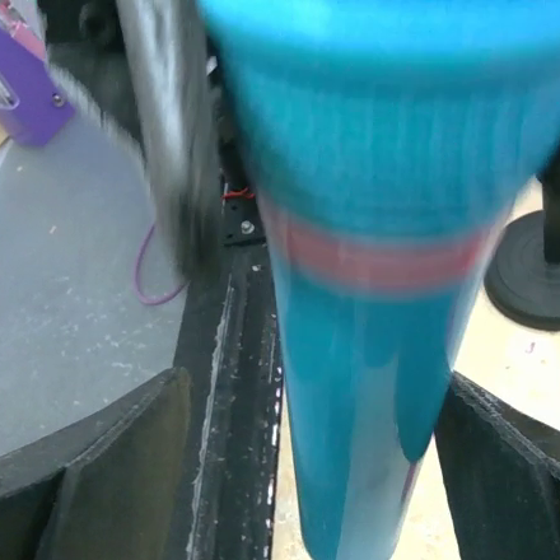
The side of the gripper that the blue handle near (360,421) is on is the right.
